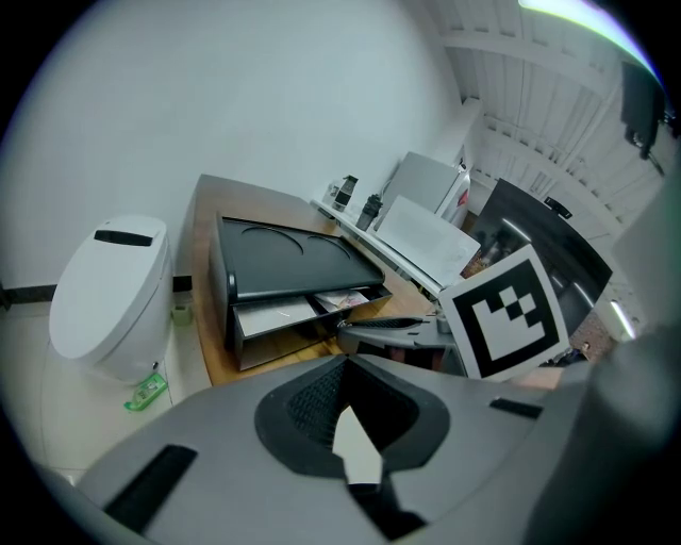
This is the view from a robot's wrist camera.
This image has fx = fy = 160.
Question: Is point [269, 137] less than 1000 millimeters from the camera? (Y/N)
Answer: Y

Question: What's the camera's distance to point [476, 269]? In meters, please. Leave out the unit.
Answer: 0.790

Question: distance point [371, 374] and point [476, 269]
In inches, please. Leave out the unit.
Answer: 41.1

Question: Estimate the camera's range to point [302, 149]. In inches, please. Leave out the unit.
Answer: 29.7

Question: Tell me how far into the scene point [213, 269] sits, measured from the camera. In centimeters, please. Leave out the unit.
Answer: 15.1

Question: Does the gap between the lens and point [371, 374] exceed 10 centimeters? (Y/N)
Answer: N

